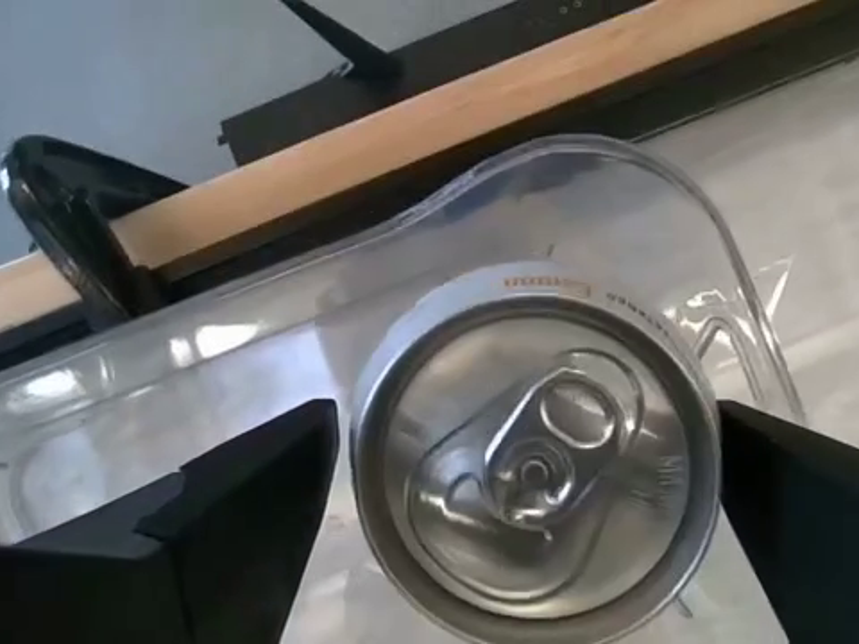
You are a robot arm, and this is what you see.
How much space is there between your fingertips and the silver-topped soda can at <537, 455>? A rough figure will do. Spell it out.
nineteen millimetres
